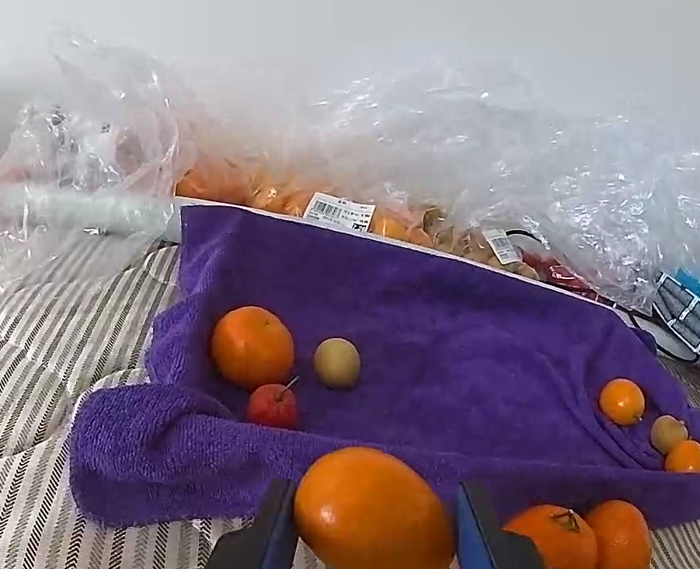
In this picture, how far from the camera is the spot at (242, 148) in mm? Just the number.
441

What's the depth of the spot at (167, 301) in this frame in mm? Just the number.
277

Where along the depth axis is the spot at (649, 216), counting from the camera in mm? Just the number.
396

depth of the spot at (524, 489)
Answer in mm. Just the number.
170

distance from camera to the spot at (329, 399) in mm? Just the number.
228

